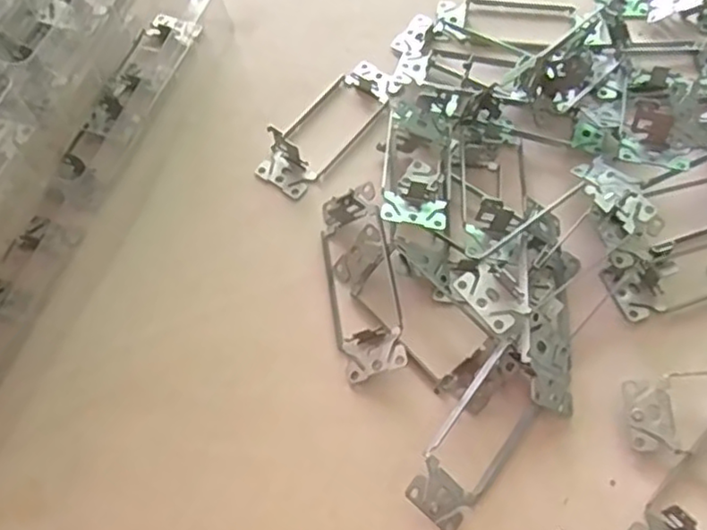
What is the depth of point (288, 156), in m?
0.379
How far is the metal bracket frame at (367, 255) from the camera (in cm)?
33.2
